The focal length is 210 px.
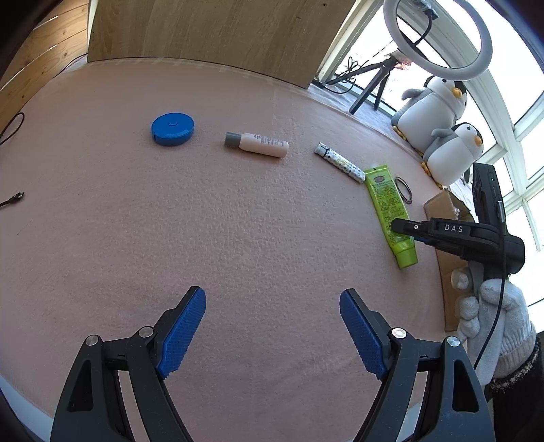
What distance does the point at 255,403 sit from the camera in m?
0.122

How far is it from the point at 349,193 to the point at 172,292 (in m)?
0.231

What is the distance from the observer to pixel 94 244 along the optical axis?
0.417 ft

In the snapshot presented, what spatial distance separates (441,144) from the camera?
1.240ft

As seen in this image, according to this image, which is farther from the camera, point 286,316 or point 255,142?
point 255,142

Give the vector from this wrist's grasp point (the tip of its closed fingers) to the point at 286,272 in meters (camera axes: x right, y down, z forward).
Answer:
(0.012, 0.001, 0.050)

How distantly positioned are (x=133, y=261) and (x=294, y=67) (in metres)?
0.440

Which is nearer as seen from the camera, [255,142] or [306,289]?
[306,289]

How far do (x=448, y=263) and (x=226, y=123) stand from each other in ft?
1.338

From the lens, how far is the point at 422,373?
183 mm

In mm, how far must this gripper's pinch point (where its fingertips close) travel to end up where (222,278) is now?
49

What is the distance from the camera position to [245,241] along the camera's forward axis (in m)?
0.180

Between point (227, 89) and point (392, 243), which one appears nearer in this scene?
point (392, 243)

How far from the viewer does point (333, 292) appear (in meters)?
0.188

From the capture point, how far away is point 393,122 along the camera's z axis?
490 mm

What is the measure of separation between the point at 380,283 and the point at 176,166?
254mm

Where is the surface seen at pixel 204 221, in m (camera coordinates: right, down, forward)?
(-0.059, -0.009, 0.173)

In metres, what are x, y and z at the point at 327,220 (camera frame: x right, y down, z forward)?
(0.059, -0.013, 0.223)

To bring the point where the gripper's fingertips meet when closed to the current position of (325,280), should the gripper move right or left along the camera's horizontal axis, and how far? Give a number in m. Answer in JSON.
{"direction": "right", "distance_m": 0.049}

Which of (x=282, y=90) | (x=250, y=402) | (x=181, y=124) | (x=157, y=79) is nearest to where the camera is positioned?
(x=250, y=402)

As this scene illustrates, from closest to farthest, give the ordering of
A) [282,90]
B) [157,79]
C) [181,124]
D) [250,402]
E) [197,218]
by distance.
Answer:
1. [250,402]
2. [197,218]
3. [181,124]
4. [157,79]
5. [282,90]

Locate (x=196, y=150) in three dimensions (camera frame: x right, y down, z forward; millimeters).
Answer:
(-82, -88, 202)

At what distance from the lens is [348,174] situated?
0.273 m

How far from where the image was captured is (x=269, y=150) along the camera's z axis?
22.2cm

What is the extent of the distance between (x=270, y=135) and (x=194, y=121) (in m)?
0.100

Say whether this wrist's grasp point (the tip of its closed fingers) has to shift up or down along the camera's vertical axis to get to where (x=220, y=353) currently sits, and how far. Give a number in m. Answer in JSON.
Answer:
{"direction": "down", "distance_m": 0.055}

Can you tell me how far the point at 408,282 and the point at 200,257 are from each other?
0.256m
